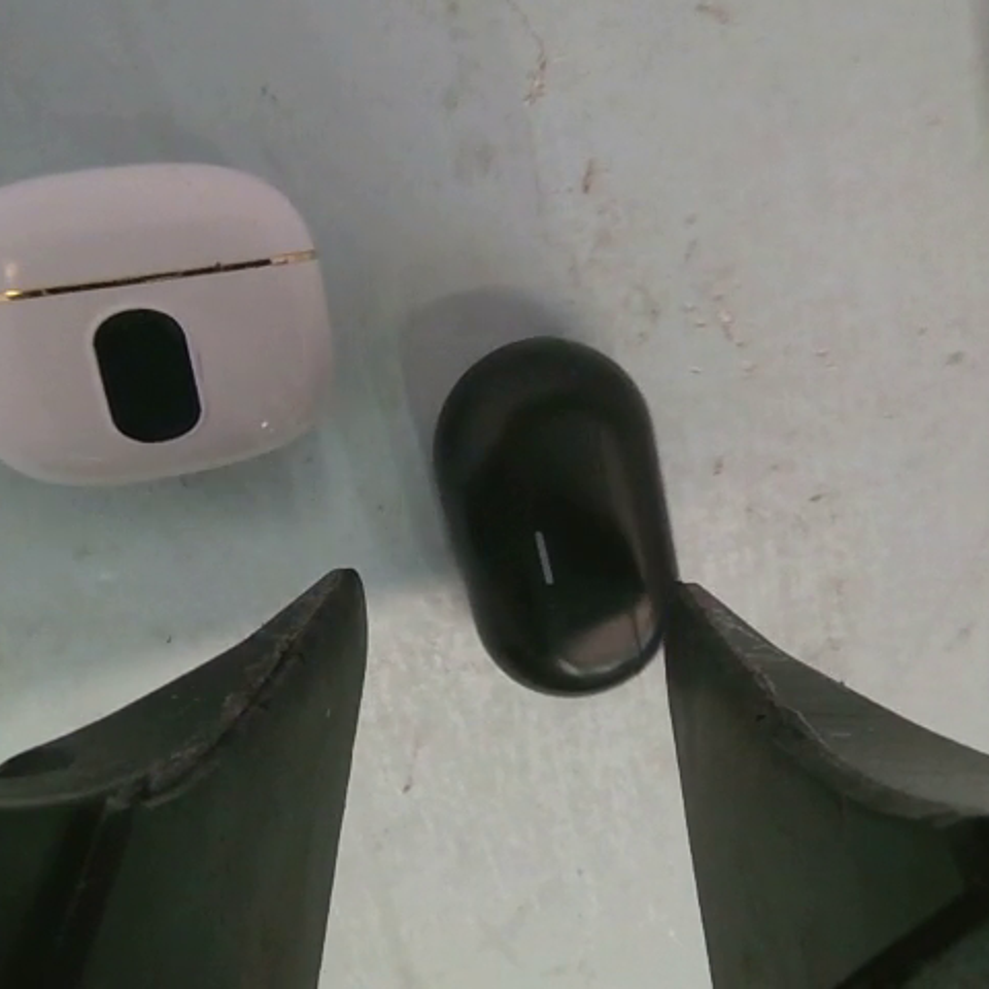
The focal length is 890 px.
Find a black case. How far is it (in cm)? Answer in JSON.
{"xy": [553, 516], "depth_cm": 15.0}
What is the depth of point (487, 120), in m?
0.15
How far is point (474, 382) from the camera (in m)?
0.15
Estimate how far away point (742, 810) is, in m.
0.10
